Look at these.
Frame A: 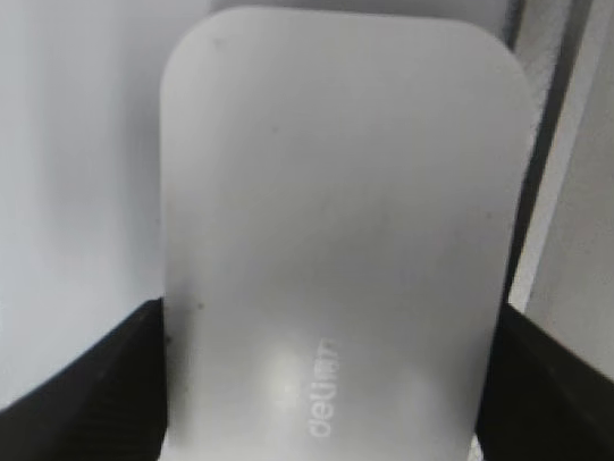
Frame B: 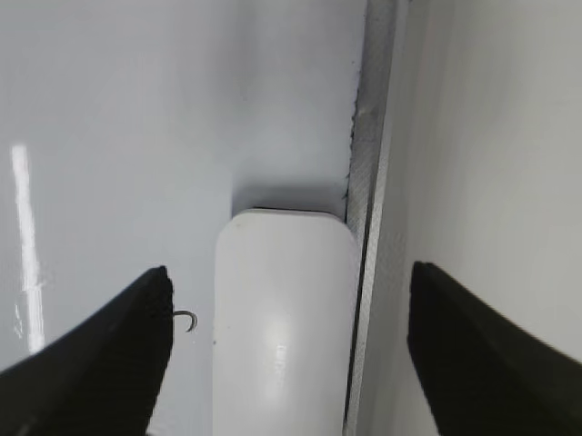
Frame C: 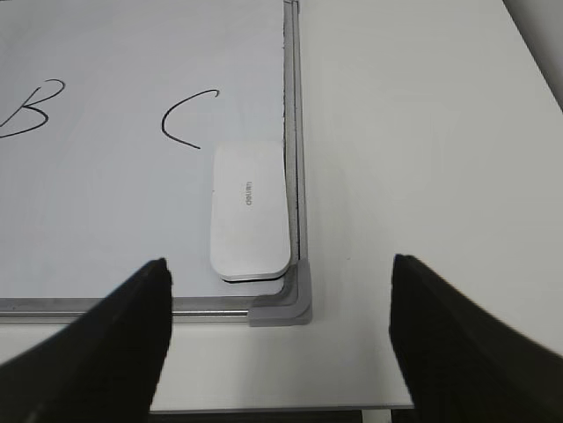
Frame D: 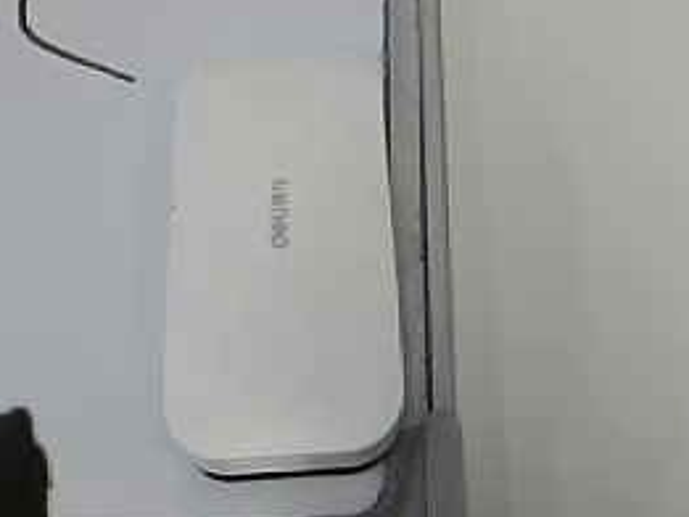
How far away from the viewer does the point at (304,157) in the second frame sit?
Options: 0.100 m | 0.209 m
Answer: 0.209 m
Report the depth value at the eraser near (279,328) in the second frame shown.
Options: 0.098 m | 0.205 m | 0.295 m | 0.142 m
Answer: 0.205 m
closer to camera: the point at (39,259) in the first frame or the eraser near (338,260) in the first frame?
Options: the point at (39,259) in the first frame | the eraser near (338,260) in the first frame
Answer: the eraser near (338,260) in the first frame
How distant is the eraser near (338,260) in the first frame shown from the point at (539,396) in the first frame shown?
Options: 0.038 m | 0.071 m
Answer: 0.038 m
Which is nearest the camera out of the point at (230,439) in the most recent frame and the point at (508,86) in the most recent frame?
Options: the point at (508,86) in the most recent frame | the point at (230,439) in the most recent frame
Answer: the point at (230,439) in the most recent frame
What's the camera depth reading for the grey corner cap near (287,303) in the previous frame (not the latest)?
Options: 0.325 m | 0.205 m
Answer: 0.325 m
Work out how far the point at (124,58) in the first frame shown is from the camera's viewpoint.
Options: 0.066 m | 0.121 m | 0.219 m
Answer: 0.121 m
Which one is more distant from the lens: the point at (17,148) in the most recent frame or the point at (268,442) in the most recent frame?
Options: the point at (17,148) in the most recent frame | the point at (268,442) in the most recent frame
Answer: the point at (17,148) in the most recent frame
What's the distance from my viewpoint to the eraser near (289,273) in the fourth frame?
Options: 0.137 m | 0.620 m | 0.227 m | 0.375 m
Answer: 0.375 m
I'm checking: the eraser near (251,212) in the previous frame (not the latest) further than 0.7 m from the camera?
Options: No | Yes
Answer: No
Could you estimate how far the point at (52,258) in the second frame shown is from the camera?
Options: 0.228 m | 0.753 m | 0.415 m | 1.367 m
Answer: 0.228 m
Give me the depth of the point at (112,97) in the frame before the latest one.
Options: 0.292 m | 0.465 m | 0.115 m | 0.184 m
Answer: 0.465 m
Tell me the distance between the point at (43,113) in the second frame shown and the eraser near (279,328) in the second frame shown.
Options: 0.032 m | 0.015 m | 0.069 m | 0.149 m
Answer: 0.149 m
